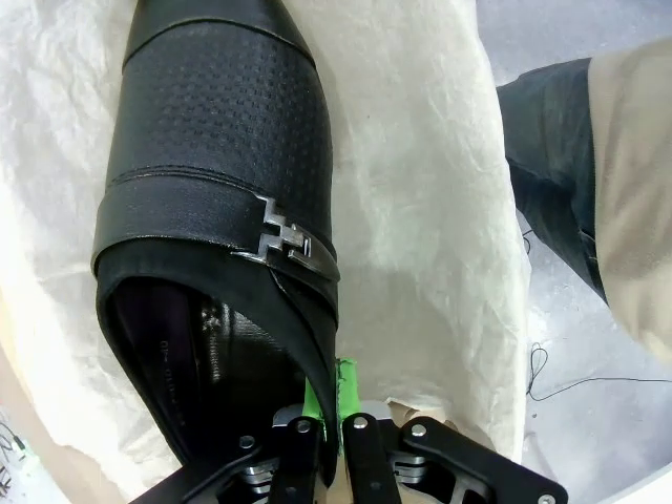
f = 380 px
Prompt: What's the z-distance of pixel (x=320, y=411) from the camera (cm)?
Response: 10.9

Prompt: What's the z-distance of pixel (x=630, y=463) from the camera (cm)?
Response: 132.2

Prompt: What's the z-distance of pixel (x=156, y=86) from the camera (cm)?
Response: 11.0

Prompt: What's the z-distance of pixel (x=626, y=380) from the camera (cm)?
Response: 121.5

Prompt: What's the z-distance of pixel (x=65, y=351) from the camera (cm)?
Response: 15.1

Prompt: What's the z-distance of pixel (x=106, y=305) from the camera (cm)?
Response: 9.5

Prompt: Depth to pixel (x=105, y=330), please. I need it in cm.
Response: 9.8

